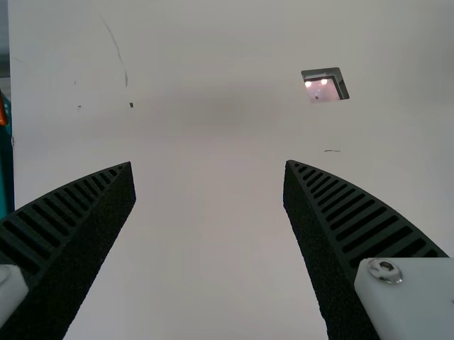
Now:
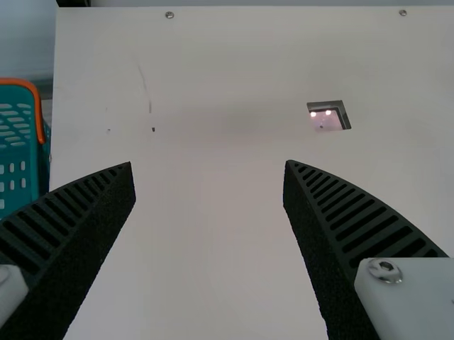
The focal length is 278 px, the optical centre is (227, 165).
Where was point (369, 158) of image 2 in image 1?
[368, 130]
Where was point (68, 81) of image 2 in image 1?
[27, 51]
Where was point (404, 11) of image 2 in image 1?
out of view
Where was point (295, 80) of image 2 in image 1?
[287, 46]
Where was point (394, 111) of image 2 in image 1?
[393, 79]
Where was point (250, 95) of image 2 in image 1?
[239, 64]
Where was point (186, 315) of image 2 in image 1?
[177, 307]
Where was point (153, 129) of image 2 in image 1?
[131, 104]
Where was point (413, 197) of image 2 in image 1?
[414, 170]
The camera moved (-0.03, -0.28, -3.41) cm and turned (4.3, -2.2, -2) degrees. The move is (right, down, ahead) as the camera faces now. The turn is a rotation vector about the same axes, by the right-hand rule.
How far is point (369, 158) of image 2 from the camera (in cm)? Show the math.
Same point in image 1: (368, 130)
Lens distortion: small
With the camera's turn undone = (368, 130) rotated by (-4.3, 2.2, 2) degrees = (382, 156)
Parallax in x = 382 - 369 = 13 px
Pixels from centre = 382 - 227 = 155 px
Depth = (focal length * move right - pixels from centre * move ahead) / parallax = (278 * (-0.03) - 155 * (-3.41)) / 13 = (-8.34 - (-528.55)) / 13 = 520.21 / 13 = 40.0 cm
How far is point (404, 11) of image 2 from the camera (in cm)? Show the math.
Same point in image 1: out of view, so can't triangulate
Estimated depth ~ 52.3 cm
